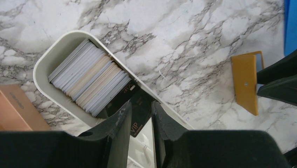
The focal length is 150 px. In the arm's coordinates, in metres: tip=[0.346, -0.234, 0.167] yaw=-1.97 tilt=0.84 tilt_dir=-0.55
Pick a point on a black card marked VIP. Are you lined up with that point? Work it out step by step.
Black card marked VIP: pixel (138, 120)
Spot straight below the gripper: (133, 92)
Offset right in the picture ≈ 0.009 m
Offset up in the picture ≈ -0.056 m
Picture right, in the arm's axes = (cos(yaw), sin(yaw)) = (cos(-1.97), sin(-1.97)) = (-0.389, -0.921)
Picture up, in the arm's axes = (-sin(yaw), cos(yaw)) = (0.921, -0.389)
Move = offset right × picture right + offset up × picture up = 0.009 × (-0.389, -0.921) + (-0.056) × (0.921, -0.389) = (-0.055, 0.013) m
New position = tip + move = (0.346, -0.234) + (-0.055, 0.013) = (0.291, -0.221) m
Length of the move = √((-0.055)² + 0.013²) = 0.057 m
Lined up (within 0.02 m)? 0.057 ≥ 0.02, so no
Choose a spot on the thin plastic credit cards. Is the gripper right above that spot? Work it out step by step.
Thin plastic credit cards: pixel (91, 82)
Spot straight below the gripper: (133, 92)
Offset right in the picture ≈ -0.067 m
Offset up in the picture ≈ 0.020 m
Picture right, in the arm's axes = (cos(yaw), sin(yaw)) = (cos(-1.97), sin(-1.97)) = (-0.389, -0.921)
Picture up, in the arm's axes = (-sin(yaw), cos(yaw)) = (0.921, -0.389)
Move = offset right × picture right + offset up × picture up = -0.067 × (-0.389, -0.921) + 0.020 × (0.921, -0.389) = (0.044, 0.054) m
New position = tip + move = (0.346, -0.234) + (0.044, 0.054) = (0.390, -0.180) m
Length of the move = √(0.044² + 0.054²) = 0.070 m
Lined up (within 0.02 m)? 0.070 ≥ 0.02, so no
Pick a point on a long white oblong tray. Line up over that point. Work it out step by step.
Long white oblong tray: pixel (75, 34)
Spot straight below the gripper: (133, 92)
Offset right in the picture ≈ -0.082 m
Offset up in the picture ≈ 0.086 m
Picture right, in the arm's axes = (cos(yaw), sin(yaw)) = (cos(-1.97), sin(-1.97)) = (-0.389, -0.921)
Picture up, in the arm's axes = (-sin(yaw), cos(yaw)) = (0.921, -0.389)
Move = offset right × picture right + offset up × picture up = -0.082 × (-0.389, -0.921) + 0.086 × (0.921, -0.389) = (0.111, 0.042) m
New position = tip + move = (0.346, -0.234) + (0.111, 0.042) = (0.457, -0.192) m
Length of the move = √(0.111² + 0.042²) = 0.119 m
Lined up already (within 0.02 m)? 0.119 ≥ 0.02, so no
